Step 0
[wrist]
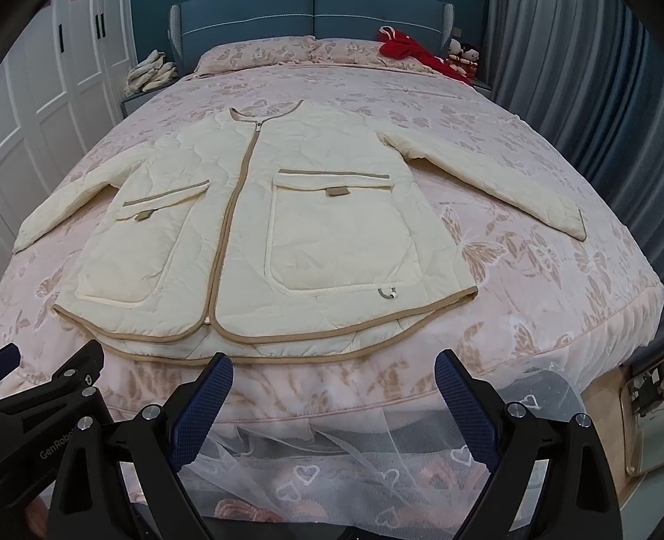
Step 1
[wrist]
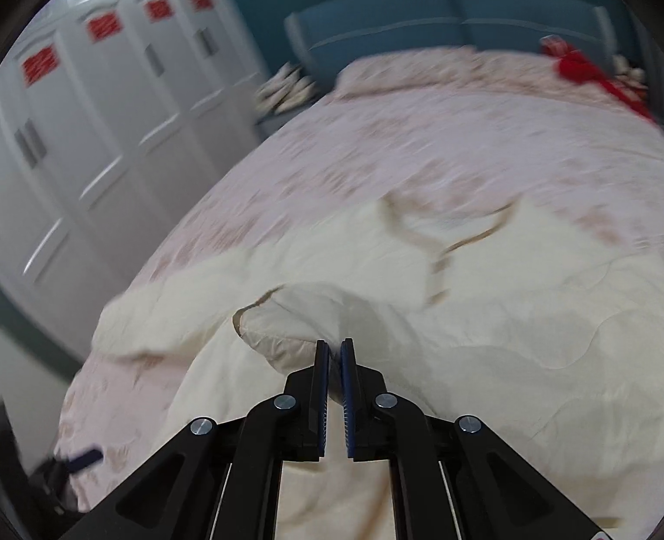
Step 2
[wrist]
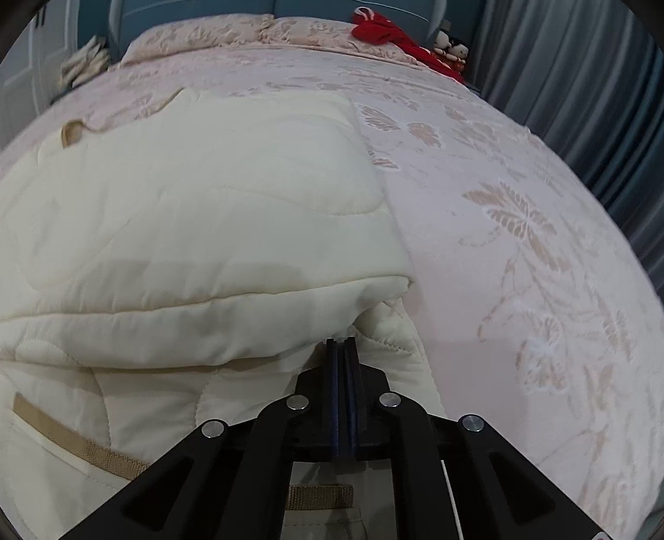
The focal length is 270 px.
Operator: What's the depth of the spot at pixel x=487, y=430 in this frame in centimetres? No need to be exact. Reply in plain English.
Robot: It's 6 cm away.
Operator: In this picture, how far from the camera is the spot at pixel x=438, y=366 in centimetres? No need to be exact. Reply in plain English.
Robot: I'd say 12 cm.
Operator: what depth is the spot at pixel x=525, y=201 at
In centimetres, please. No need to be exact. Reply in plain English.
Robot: It's 26 cm away.
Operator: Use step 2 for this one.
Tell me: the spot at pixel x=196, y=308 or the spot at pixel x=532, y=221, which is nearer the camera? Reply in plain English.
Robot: Pretty sure it's the spot at pixel x=196, y=308.
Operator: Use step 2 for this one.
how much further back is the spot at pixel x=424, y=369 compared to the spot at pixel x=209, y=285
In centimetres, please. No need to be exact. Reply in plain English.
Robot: Roughly 3 cm farther from the camera.
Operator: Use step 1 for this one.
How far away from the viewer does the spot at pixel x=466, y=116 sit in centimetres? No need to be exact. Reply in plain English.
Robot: The depth is 57 cm.
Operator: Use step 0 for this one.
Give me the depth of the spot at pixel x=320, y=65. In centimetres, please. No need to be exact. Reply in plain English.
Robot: Somewhere near 111 cm.
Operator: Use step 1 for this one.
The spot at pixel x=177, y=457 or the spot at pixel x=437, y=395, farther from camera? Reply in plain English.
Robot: My answer is the spot at pixel x=437, y=395.
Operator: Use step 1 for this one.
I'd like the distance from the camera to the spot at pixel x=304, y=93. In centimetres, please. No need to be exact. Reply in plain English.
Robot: Roughly 140 cm.
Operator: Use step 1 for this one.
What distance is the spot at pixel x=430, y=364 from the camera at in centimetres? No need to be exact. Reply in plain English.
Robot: About 20 cm.
